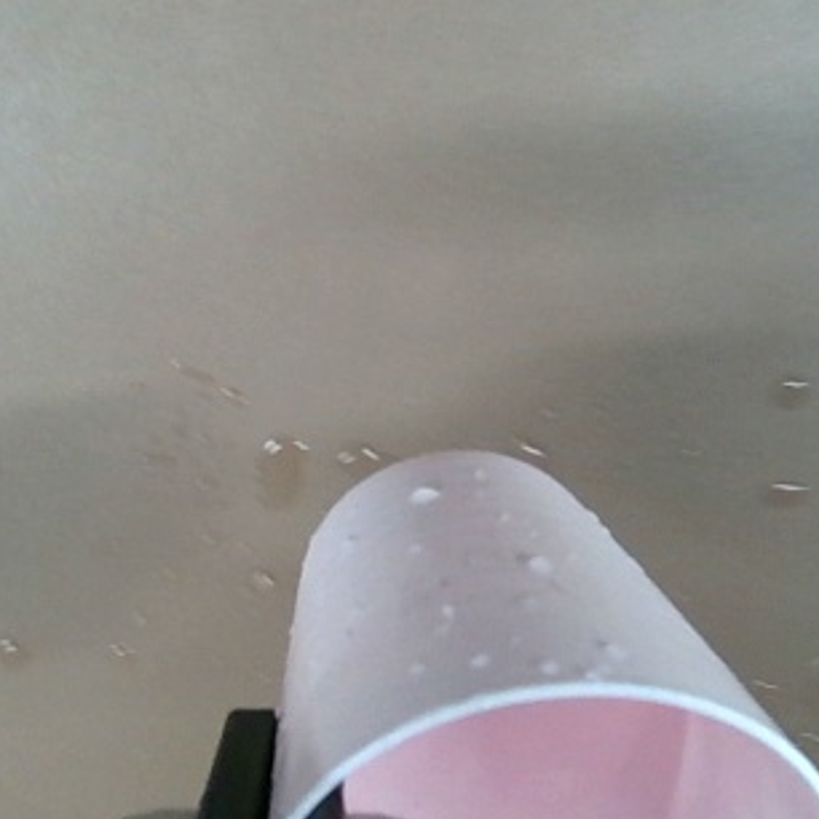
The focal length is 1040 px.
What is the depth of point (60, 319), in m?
0.332
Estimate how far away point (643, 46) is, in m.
0.321
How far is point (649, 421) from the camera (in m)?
0.352
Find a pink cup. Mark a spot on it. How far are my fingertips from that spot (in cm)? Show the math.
Where the fingertips would meet: at (283, 810), depth: about 16.4 cm
Pink cup: at (496, 686), depth: about 11.6 cm
Ahead = object depth - fingertip depth = 11.6 - 16.4 = -4.8 cm
Right of the fingertips: about 2.7 cm
Down from the fingertips: about -3.2 cm
Distance = sqrt(ahead^2 + right^2 + down^2) = sqrt((-4.8)^2 + 2.7^2 + (-3.2)^2) = 6.4 cm
